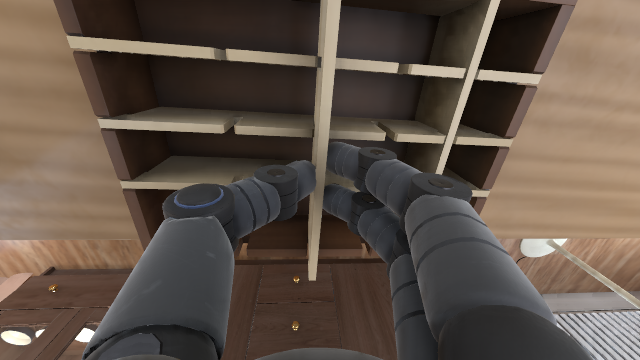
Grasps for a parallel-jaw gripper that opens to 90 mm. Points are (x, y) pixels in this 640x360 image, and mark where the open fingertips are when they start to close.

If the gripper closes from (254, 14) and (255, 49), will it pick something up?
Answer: No

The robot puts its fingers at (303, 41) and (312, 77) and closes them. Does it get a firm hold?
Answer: Yes

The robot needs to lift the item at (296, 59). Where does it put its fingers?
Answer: [[278, 36], [278, 81]]

